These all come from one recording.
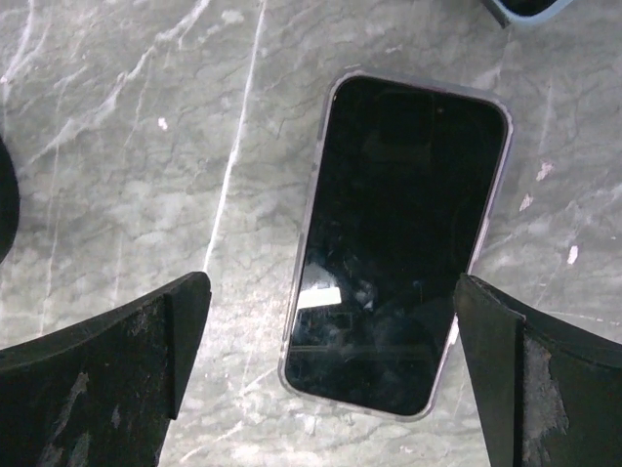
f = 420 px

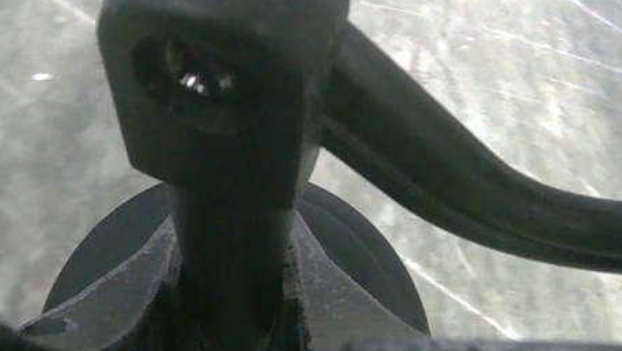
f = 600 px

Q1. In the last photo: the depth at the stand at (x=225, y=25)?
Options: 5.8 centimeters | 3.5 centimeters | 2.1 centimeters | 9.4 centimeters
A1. 5.8 centimeters

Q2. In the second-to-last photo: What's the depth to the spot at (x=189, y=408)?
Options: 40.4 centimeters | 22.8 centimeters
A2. 22.8 centimeters

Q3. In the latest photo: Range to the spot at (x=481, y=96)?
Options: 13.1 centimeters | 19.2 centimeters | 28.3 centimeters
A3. 28.3 centimeters

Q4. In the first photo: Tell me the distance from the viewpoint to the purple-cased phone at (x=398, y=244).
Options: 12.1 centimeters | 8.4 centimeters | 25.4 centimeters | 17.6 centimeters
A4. 17.6 centimeters

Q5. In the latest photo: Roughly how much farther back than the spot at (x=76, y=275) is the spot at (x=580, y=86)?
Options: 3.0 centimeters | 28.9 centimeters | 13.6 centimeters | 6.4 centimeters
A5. 13.6 centimeters

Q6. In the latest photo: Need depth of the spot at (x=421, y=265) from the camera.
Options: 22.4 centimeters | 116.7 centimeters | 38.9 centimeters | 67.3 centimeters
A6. 22.4 centimeters

